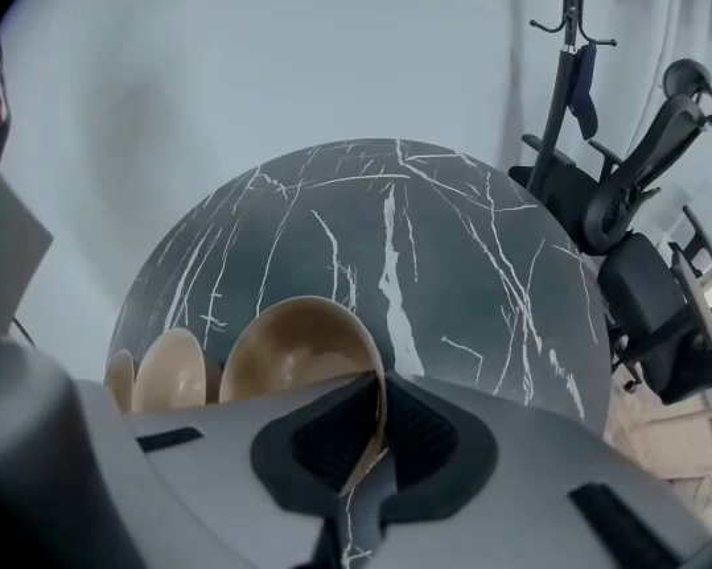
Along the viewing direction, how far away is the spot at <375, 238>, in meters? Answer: 0.222 m
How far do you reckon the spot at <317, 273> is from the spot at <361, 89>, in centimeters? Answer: 53.6 cm
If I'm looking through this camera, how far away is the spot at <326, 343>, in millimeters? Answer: 138 mm
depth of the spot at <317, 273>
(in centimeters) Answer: 21.3 cm
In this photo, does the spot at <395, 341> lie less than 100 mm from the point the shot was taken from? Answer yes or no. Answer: no
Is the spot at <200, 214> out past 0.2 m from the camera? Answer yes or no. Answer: yes
